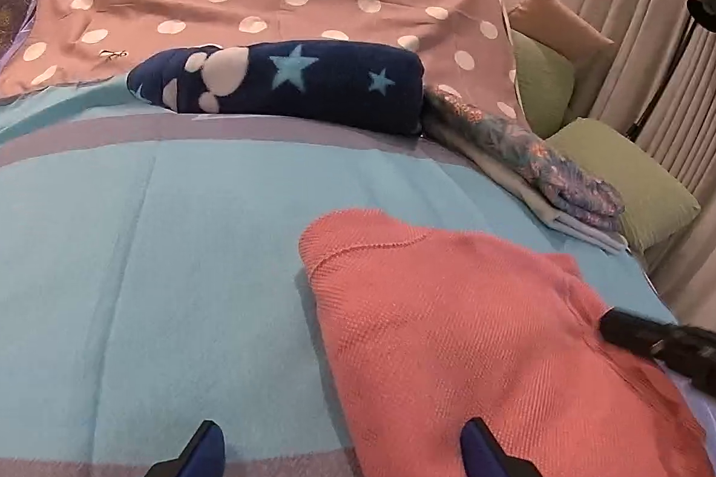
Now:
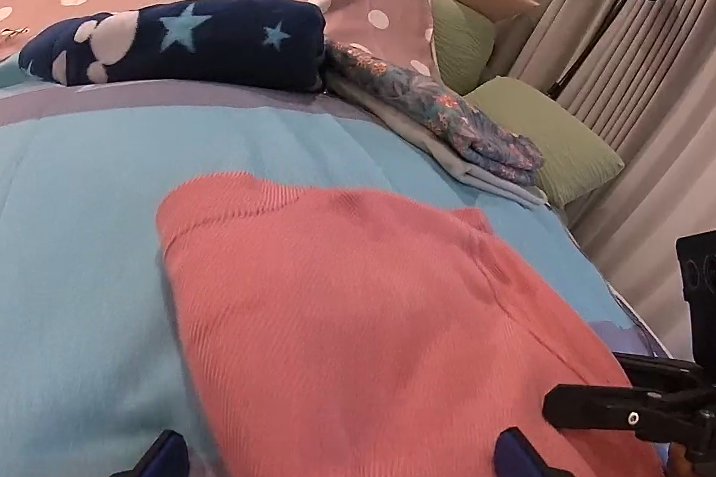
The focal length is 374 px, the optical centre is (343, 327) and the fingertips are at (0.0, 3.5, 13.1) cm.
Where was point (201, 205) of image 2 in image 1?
[344, 235]
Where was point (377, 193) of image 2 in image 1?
[487, 237]
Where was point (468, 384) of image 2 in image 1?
[560, 414]
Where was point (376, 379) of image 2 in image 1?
[486, 395]
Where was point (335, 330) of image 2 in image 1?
[457, 351]
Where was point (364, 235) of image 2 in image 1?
[478, 272]
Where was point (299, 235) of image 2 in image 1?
[426, 268]
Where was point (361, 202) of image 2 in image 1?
[475, 244]
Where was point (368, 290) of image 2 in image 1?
[483, 320]
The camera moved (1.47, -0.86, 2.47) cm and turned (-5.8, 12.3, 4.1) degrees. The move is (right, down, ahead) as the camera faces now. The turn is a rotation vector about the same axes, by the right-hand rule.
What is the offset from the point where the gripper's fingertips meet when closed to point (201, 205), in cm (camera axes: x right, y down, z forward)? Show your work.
Same point in image 1: (344, 235)
Lens distortion: too large to triangulate
Depth ≈ 12.1 cm
Right of the camera ≈ -5.1 cm
Down from the camera ≈ -4.3 cm
From the fingertips = (right, down, depth) - fingertips = (-5.1, -4.3, 12.1) - (0.0, 3.5, 13.1) = (-5.1, -7.8, -1.0) cm
Would the fingertips close on that exact spot? no
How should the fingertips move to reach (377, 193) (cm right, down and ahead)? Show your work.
Same point in image 1: (487, 237)
Lens distortion: too large to triangulate
Depth ≈ 16.5 cm
Right of the camera ≈ 1.6 cm
Down from the camera ≈ -6.2 cm
From the fingertips = (right, down, depth) - fingertips = (1.6, -6.2, 16.5) - (0.0, 3.5, 13.1) = (1.6, -9.7, 3.4) cm
Would the fingertips close on that exact spot? no
